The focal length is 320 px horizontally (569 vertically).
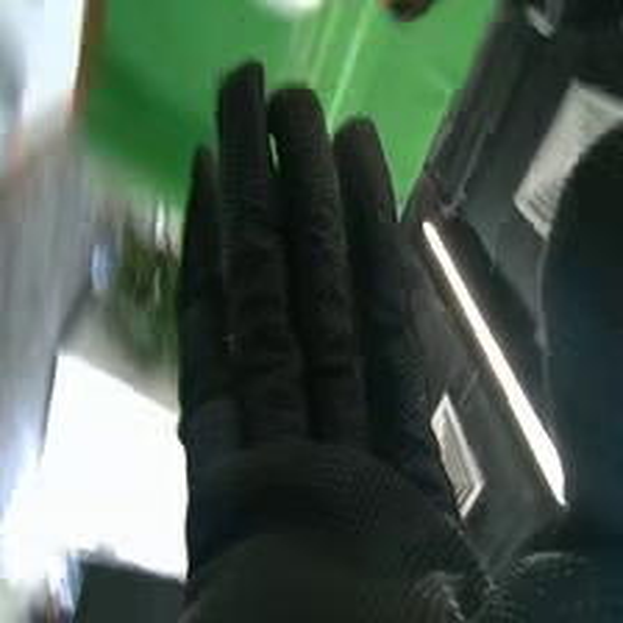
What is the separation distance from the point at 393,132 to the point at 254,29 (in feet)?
2.09

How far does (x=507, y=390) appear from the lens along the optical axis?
5.501ft

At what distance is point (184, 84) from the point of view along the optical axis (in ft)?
4.11

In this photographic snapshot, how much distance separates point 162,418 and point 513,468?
8.451 ft

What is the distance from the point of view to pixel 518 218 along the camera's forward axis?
6.657 feet

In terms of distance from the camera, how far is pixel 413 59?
1332mm

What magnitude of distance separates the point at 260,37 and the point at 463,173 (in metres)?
1.85

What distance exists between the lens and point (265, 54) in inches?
49.82

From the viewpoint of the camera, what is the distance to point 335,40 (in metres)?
1.29

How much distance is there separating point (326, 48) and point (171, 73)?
0.63m

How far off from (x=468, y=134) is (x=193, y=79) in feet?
6.95

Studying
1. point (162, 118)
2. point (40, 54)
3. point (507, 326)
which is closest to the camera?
point (40, 54)

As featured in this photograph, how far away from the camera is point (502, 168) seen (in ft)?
7.18

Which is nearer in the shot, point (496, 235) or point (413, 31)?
point (413, 31)

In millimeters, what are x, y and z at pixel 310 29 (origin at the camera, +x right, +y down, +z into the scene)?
(-17, -634, 1261)

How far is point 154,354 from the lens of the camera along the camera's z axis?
271.9cm

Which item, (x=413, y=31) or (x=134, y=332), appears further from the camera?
(x=134, y=332)

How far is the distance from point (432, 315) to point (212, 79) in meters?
1.80

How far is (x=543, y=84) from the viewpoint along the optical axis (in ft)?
6.72

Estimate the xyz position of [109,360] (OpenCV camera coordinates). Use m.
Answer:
(-1.742, 0.245, 2.659)

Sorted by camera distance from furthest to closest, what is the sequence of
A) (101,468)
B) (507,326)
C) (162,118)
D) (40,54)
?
(101,468) > (507,326) > (162,118) > (40,54)

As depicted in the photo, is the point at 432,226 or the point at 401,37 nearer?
the point at 401,37

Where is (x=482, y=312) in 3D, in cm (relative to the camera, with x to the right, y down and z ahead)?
(108.5, 1.4, 201.9)
